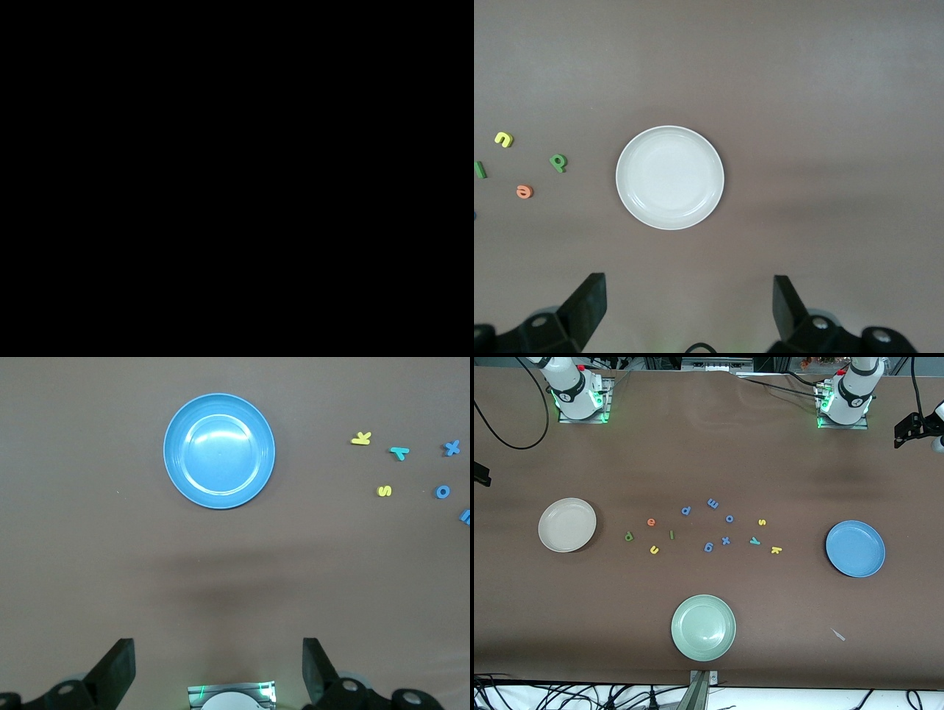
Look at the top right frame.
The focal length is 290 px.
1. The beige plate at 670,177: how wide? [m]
0.200m
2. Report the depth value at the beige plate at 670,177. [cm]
54.3cm
